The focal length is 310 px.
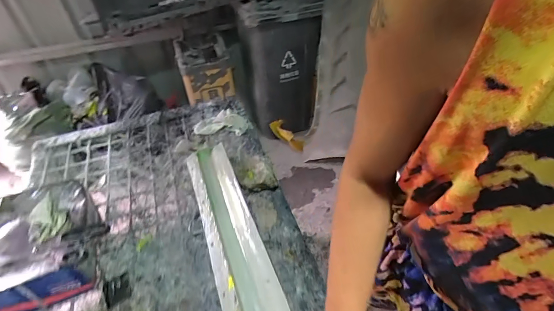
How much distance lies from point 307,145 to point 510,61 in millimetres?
1878

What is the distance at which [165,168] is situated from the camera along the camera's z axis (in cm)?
84.3

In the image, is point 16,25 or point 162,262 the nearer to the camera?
point 162,262

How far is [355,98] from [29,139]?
5.992ft

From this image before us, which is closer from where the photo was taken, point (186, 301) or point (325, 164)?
point (186, 301)

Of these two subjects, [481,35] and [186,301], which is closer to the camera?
[481,35]

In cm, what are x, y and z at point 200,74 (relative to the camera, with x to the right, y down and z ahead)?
(-47.3, -49.8, 191.7)

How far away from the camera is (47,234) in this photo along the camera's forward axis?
600mm

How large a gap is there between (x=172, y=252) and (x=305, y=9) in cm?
147.8

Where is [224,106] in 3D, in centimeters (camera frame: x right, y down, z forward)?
(-16.8, -15.8, 100.4)

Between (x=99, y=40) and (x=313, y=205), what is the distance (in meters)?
1.61

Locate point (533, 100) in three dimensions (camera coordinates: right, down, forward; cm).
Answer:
(14.5, -3.1, 17.6)

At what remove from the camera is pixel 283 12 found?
5.440ft

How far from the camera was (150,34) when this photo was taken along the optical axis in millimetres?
1876

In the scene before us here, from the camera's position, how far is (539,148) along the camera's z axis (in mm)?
194

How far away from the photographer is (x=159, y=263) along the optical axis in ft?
2.12

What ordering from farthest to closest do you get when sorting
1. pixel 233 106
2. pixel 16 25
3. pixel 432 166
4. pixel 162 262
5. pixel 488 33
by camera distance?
pixel 16 25, pixel 233 106, pixel 162 262, pixel 432 166, pixel 488 33

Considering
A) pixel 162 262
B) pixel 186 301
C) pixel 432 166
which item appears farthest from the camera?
pixel 162 262

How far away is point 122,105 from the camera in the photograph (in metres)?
1.82

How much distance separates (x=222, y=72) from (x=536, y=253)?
1.90 metres

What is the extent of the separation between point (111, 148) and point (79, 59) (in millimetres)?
1381

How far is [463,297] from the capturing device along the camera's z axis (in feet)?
1.14

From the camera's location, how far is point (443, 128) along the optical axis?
23.0 cm
